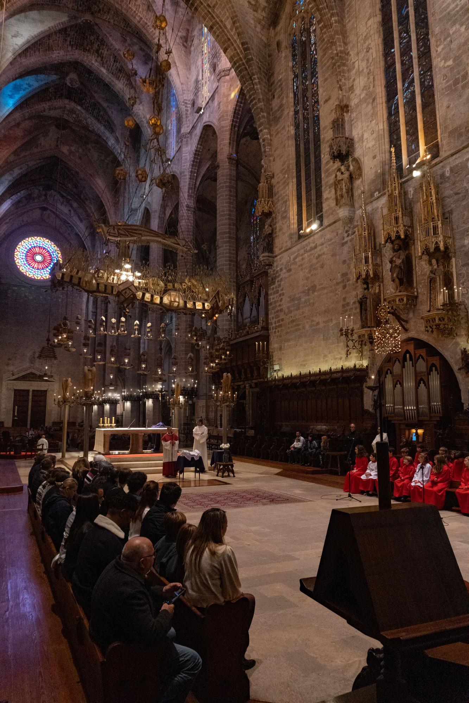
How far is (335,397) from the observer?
46.0ft

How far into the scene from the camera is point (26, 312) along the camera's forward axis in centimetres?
3650

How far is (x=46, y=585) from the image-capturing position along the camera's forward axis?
4.44 meters

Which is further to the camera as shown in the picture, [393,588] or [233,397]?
[233,397]

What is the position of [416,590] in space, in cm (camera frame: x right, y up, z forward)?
(73, -95, 185)

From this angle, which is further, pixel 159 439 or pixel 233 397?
pixel 159 439

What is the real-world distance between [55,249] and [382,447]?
40.8 metres

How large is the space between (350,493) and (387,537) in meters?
7.62

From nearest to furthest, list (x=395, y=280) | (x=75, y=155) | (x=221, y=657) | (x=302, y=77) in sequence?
(x=221, y=657)
(x=395, y=280)
(x=302, y=77)
(x=75, y=155)

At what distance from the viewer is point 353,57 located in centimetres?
1387

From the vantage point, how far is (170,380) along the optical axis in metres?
29.6

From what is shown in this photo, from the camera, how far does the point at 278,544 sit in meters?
5.64

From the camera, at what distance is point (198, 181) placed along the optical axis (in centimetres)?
2488

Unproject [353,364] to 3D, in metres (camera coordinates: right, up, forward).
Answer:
(3.45, -0.37, 13.40)

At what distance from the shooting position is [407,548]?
191 cm

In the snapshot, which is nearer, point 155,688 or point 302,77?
point 155,688

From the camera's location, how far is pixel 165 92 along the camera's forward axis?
27.8m

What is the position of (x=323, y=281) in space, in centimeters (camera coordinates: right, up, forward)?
(288, 226, 1488)

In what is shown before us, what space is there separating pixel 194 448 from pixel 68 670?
10.6 metres

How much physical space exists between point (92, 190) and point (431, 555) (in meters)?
39.4

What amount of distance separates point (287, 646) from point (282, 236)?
15844mm

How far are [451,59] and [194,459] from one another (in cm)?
1147

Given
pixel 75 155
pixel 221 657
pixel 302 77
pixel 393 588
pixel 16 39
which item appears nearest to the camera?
pixel 393 588
